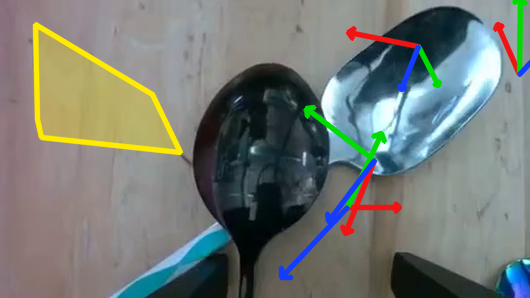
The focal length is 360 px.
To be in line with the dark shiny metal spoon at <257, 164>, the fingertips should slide 0.5 inches to the left.
